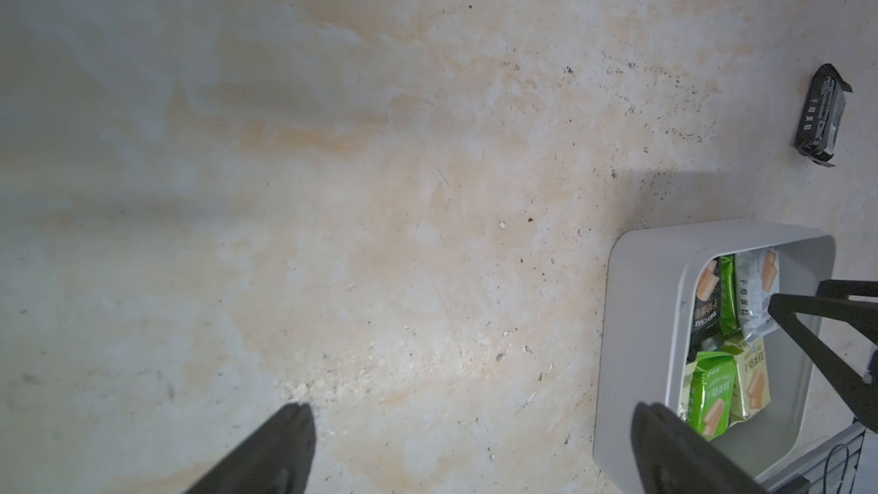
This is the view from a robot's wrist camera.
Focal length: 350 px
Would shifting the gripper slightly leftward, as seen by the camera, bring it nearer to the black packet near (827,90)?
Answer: no
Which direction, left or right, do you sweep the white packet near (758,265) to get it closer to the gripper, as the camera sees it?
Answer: left
